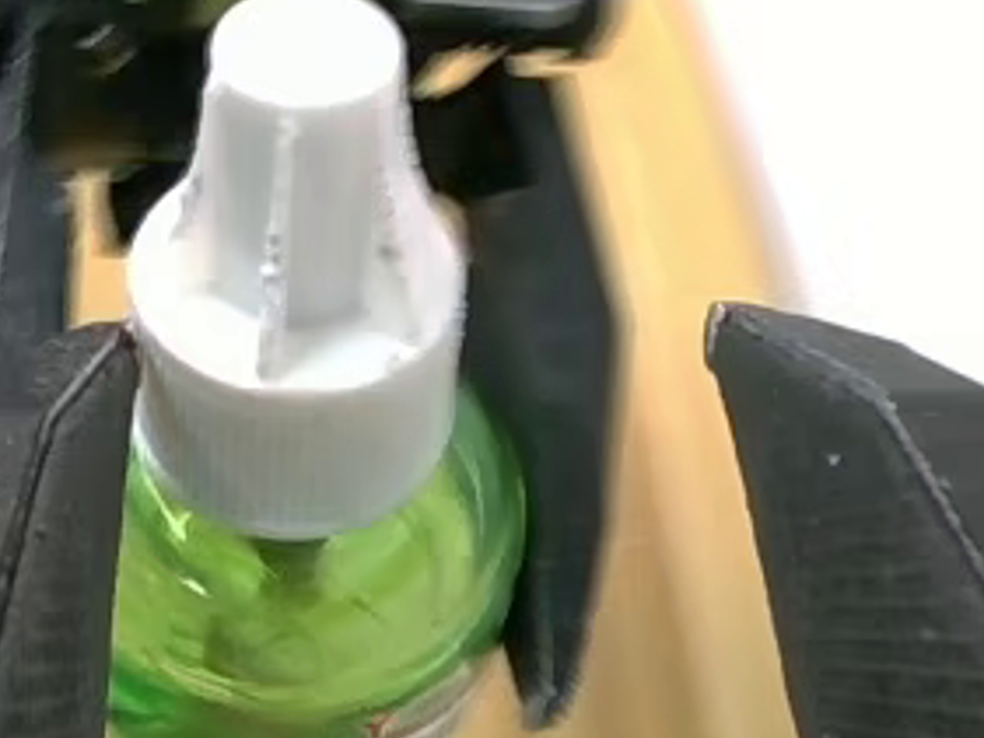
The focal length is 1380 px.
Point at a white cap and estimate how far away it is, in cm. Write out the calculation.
Position in the image: (295, 274)
Edge pixels: (131, 262), (460, 262)
Apparent span = 460 - 131 = 329 px
True span: about 2.6 cm
Depth = focal length * true span / apparent span = 1380 * 2.6 / 329 = 10.9 cm
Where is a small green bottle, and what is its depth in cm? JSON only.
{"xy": [327, 501], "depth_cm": 11.0}
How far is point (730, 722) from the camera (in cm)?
34.3
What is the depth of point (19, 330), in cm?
13.6
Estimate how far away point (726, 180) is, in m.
0.48
